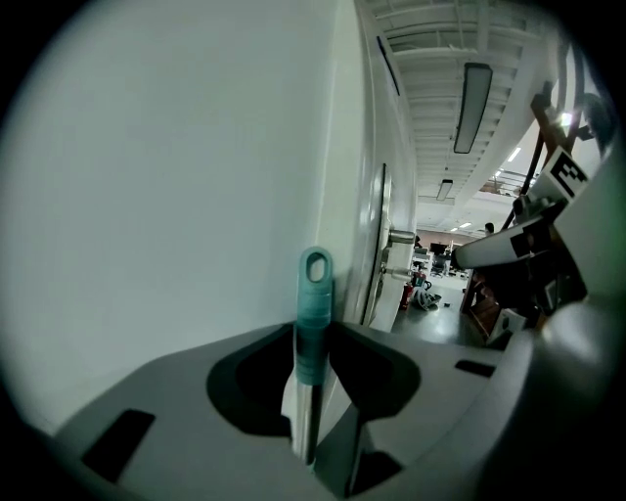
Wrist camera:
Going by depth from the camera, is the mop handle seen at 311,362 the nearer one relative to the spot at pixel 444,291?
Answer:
Yep
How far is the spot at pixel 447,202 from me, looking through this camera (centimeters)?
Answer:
340.1 centimetres
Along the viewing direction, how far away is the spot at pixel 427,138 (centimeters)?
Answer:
159.2 centimetres
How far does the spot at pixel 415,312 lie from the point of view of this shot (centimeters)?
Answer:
223.3 centimetres
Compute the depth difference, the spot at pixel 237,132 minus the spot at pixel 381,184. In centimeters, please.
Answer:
-18.6 centimetres
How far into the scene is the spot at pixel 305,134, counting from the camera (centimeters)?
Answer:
8.3 centimetres
